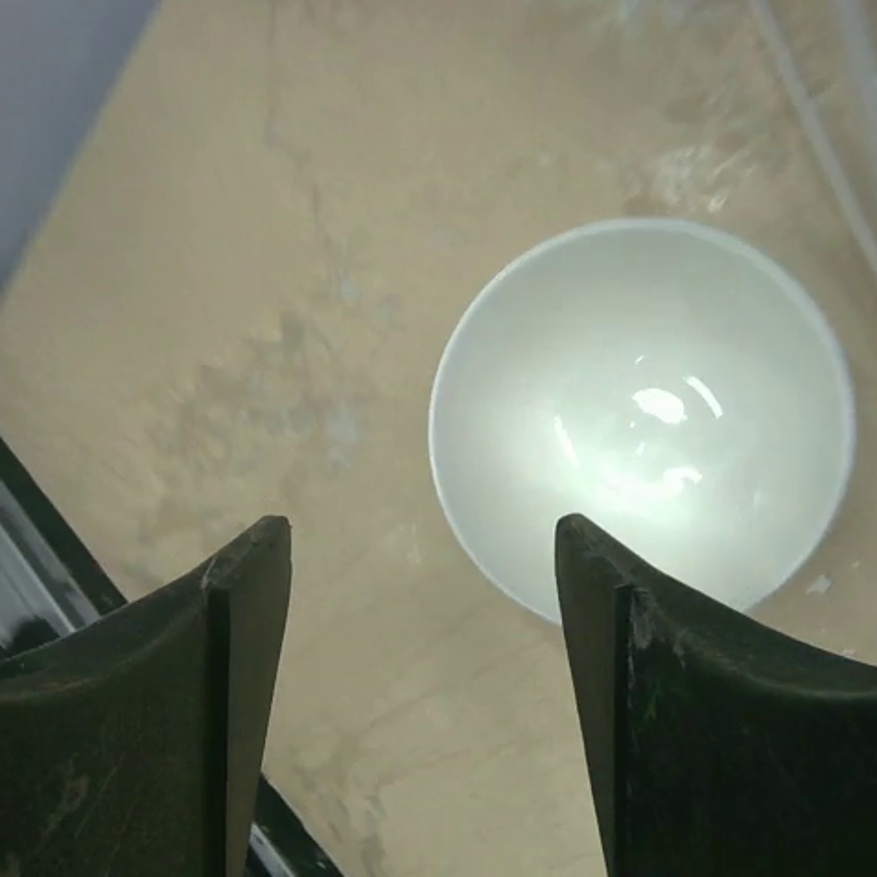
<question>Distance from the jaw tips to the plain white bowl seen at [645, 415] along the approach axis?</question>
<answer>7.9 centimetres</answer>
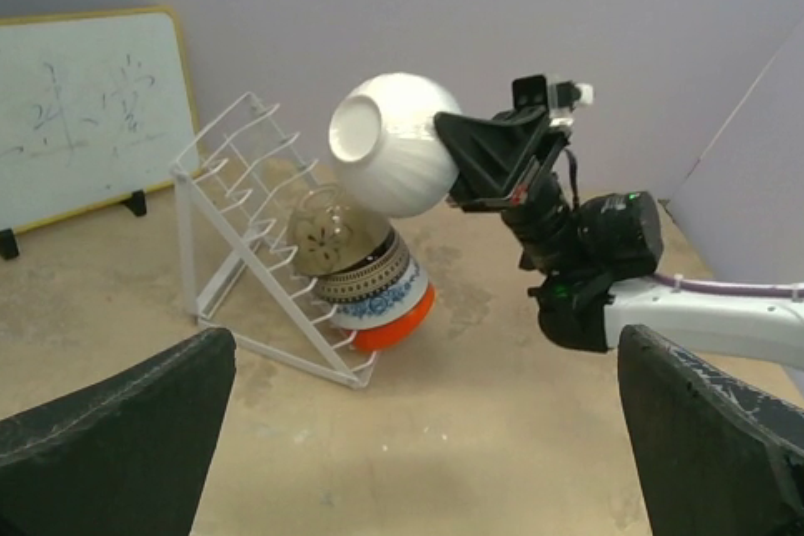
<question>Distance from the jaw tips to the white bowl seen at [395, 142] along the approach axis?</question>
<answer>28.8 centimetres</answer>
